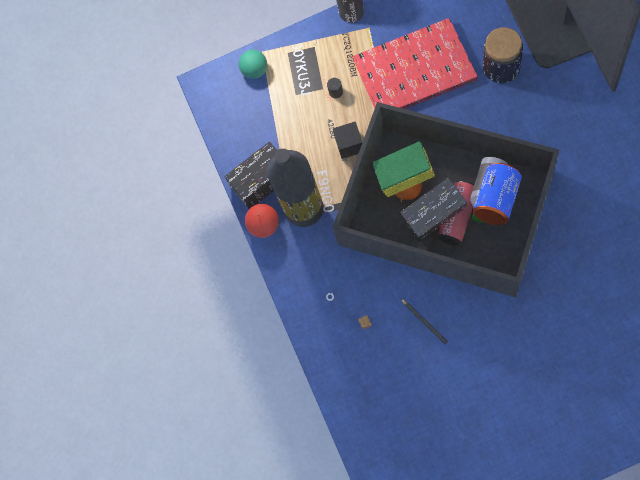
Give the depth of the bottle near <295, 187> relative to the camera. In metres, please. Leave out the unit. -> 2.11
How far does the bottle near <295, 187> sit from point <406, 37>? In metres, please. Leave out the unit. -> 0.54
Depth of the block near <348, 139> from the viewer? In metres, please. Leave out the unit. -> 2.32
